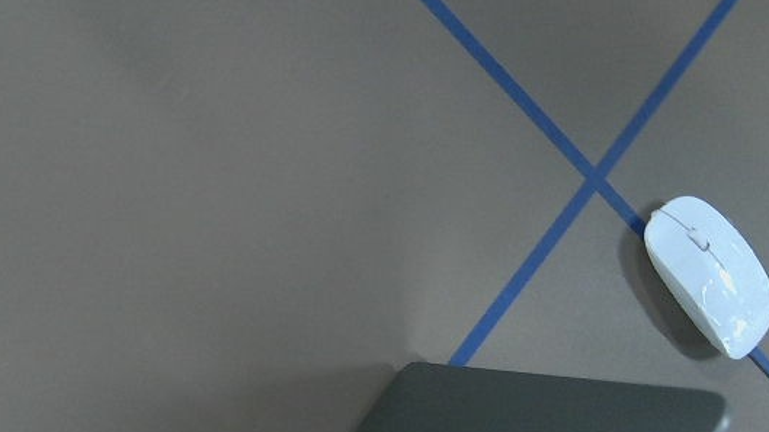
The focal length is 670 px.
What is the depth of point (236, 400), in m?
0.35
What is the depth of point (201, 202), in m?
0.35
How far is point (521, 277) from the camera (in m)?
0.41
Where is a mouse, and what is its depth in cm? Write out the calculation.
Position in the image: (699, 255)
Edges: (664, 206), (761, 338)
Size in pixels = √((761 − 664)² + (338 − 206)²) = 164 px
Actual size ≈ 10.5 cm
Distance from the camera = focal length × actual size / size in pixels = 670 × 10.5 / 164 = 42.9 cm
